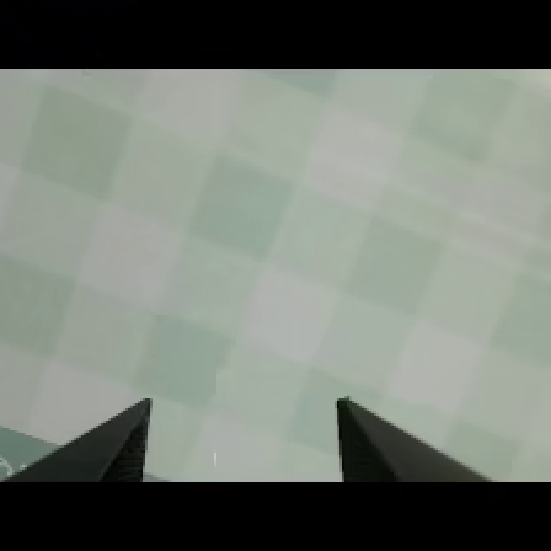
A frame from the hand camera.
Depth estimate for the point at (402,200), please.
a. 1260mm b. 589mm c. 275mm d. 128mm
c.
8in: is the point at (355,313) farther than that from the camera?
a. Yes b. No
a.
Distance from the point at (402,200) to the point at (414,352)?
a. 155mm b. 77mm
b.
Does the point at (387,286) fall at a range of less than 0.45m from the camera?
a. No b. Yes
b.
